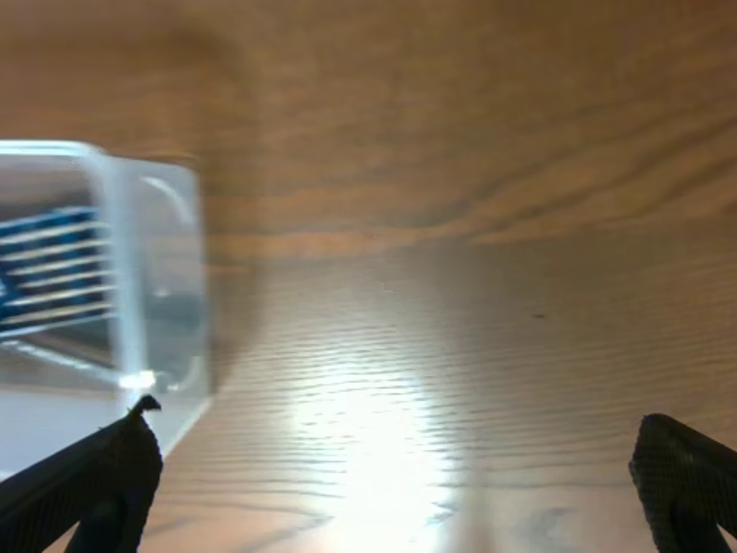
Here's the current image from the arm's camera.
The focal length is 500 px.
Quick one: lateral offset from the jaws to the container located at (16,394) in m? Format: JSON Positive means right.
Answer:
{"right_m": -0.278}
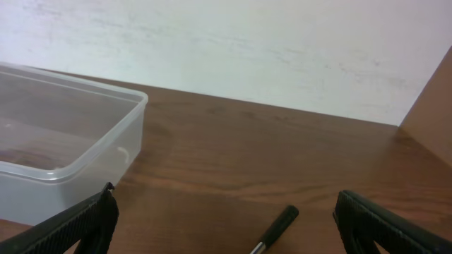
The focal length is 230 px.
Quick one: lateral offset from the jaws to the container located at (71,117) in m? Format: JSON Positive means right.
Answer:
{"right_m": -0.254}
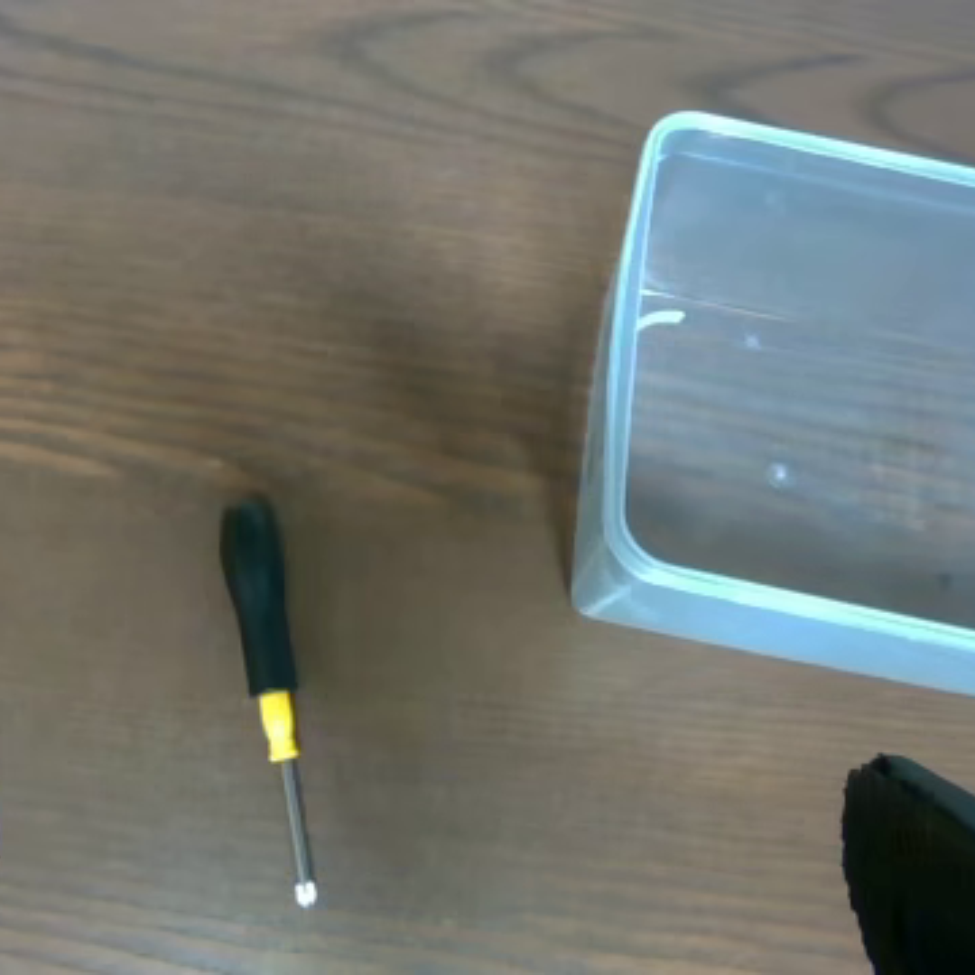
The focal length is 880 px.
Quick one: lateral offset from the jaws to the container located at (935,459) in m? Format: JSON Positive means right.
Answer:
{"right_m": 0.230}
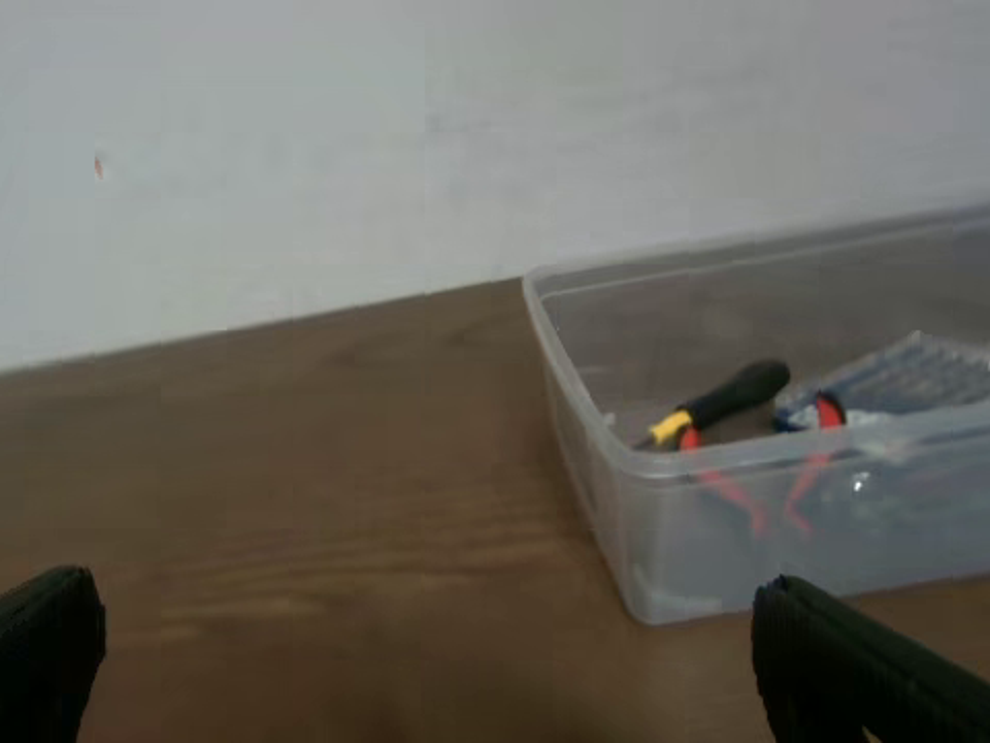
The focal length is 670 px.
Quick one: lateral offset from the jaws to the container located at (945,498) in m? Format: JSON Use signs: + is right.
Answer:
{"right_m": 0.184}
